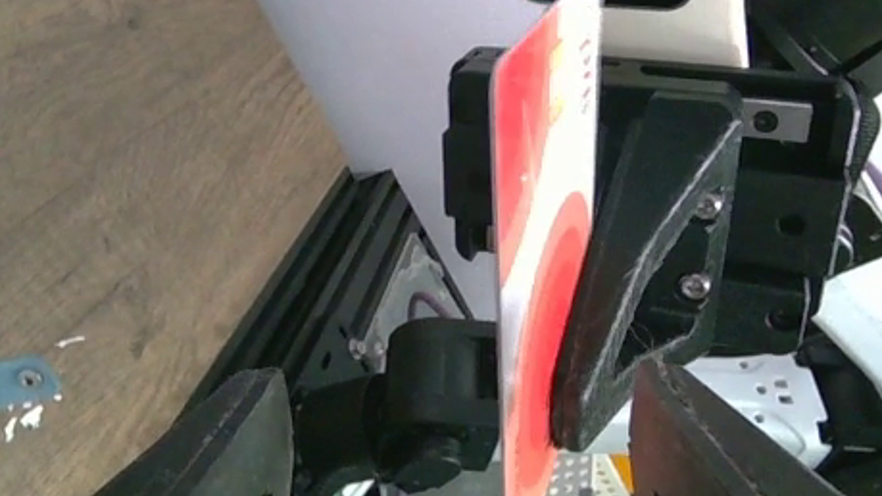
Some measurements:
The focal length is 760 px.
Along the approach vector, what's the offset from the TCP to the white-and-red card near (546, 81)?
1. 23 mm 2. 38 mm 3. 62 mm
1. 23 mm
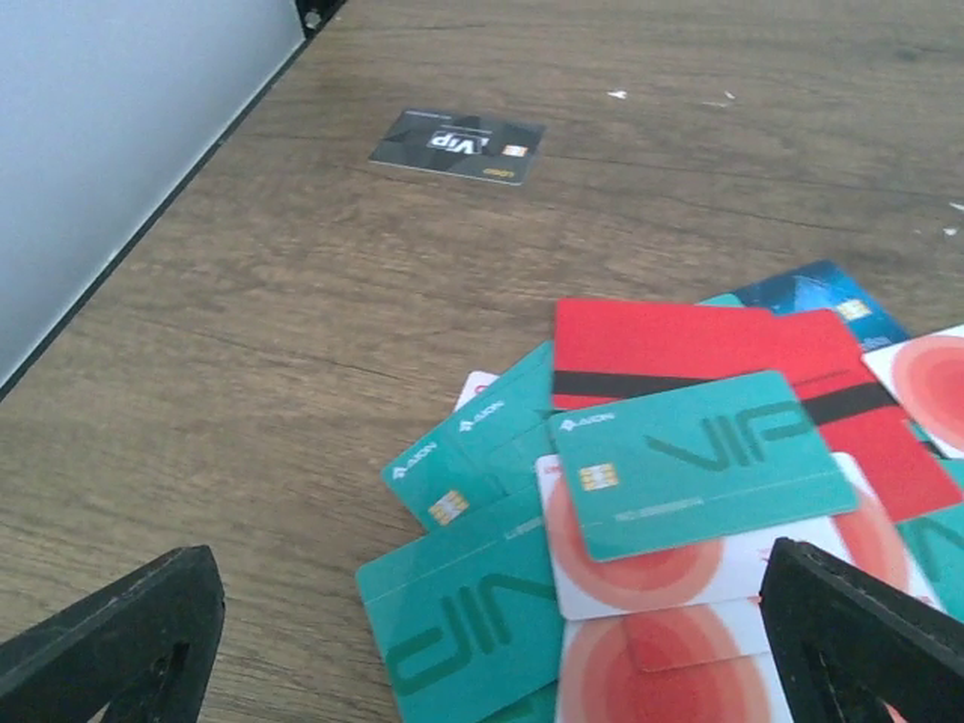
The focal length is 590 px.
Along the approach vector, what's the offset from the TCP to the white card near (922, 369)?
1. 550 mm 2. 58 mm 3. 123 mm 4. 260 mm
3. 123 mm
